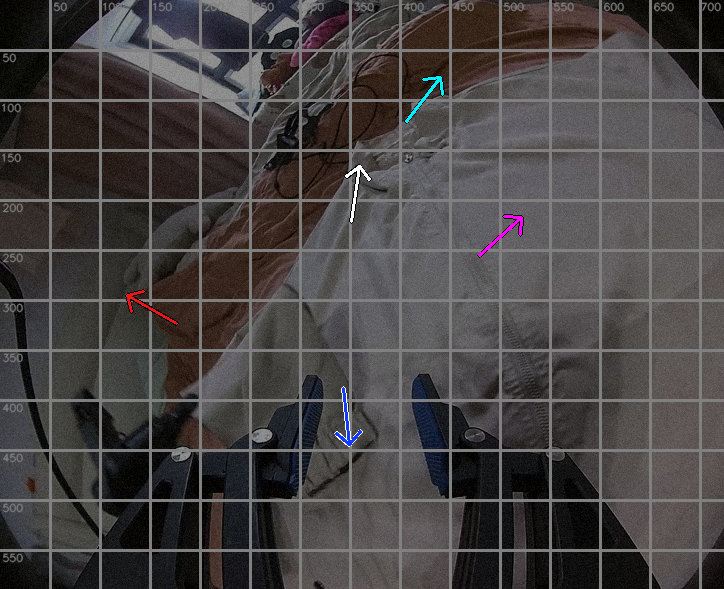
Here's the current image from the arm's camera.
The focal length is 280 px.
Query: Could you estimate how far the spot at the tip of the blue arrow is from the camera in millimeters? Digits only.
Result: 228
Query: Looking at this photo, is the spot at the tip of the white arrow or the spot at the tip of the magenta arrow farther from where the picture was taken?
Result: spot at the tip of the white arrow
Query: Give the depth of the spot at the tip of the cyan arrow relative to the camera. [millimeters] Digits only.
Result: 347
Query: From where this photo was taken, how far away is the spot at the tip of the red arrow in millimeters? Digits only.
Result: 959
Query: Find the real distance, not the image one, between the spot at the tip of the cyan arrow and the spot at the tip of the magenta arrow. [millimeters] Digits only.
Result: 363
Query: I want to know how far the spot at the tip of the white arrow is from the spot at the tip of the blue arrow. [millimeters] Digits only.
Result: 364
